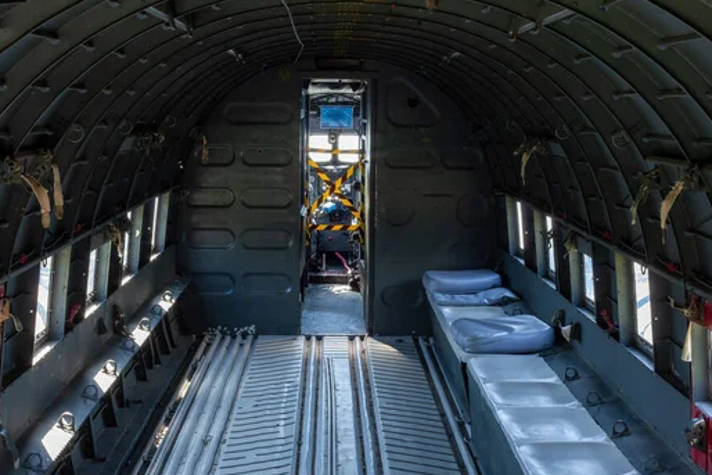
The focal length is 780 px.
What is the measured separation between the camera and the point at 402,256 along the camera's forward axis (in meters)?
13.6

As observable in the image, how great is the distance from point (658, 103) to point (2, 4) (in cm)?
456

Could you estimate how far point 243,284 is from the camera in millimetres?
13691

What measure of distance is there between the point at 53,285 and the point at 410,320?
6928mm

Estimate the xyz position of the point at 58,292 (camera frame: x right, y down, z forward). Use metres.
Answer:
(-3.26, 0.61, 8.50)

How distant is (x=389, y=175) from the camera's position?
13.4 m

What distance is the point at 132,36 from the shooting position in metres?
6.32

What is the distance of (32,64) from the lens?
5470 millimetres

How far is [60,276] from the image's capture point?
8.50m

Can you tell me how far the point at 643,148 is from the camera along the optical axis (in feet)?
22.3

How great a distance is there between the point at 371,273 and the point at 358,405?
346 centimetres

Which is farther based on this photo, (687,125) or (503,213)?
(503,213)

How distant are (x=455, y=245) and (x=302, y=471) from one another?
606cm

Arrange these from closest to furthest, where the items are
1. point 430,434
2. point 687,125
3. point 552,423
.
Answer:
point 687,125, point 552,423, point 430,434

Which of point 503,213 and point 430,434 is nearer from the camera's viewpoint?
point 430,434

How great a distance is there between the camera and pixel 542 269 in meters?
11.5

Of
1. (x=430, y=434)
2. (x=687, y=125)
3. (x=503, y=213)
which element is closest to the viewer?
(x=687, y=125)

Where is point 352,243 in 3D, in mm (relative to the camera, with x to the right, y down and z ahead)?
(-83, 131, 18441)

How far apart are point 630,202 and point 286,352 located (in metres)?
6.63

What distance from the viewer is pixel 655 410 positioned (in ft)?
25.6

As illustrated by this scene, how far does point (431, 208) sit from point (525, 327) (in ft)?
12.7

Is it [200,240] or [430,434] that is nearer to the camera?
[430,434]

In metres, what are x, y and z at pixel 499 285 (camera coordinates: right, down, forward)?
(2.36, 0.80, 12.95)
